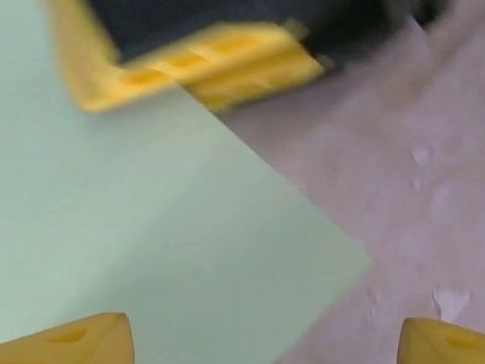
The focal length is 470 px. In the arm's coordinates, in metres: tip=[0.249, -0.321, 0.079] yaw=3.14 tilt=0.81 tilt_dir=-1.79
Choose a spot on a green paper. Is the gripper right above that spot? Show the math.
Green paper: pixel (40, 213)
Where the gripper would land: (234, 337)
Gap right in the image: about -0.060 m
Gap up in the image: about 0.037 m
Image right, in the arm's axes = (cos(yaw), sin(yaw)) = (cos(3.14), sin(3.14)) = (-1.000, 0.002)
Image up, in the arm's axes = (-sin(yaw), cos(yaw)) = (-0.002, -1.000)
Move = gap right * image right + gap up * image up = -0.060 * (-1.000, 0.002) + 0.037 * (-0.002, -1.000) = (0.060, -0.037) m
Goal = tip + move = (0.249, -0.321) + (0.060, -0.037) = (0.309, -0.358) m
Distance to move = sqrt(0.060^2 + (-0.037)^2) = 0.070 m
Lined up (within 0.02 m)? 0.070 >= 0.02, so no
